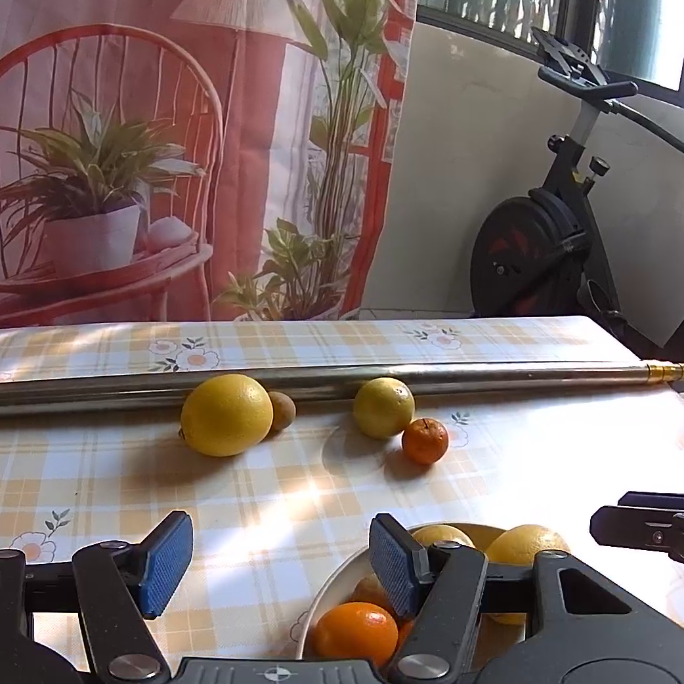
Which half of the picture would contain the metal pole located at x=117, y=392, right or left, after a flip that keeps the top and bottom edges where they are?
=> right
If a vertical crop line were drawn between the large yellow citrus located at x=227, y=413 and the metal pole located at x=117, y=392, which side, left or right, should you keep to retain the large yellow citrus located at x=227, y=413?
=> right
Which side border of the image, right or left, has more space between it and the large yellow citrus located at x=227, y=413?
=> right
